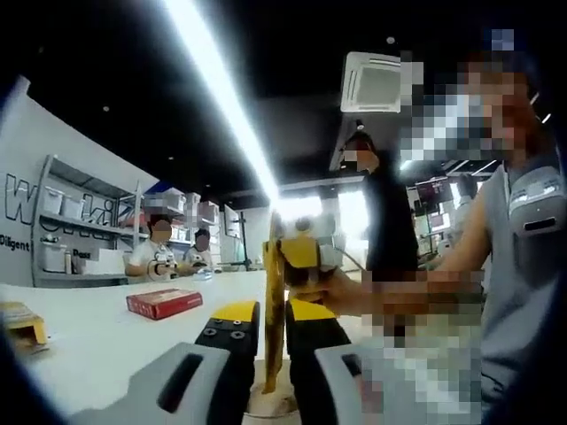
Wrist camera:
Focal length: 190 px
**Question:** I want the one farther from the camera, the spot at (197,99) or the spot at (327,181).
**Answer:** spot at (327,181)

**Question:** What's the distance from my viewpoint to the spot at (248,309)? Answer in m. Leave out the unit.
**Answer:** 0.10

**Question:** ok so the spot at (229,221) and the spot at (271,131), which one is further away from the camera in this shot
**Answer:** spot at (271,131)

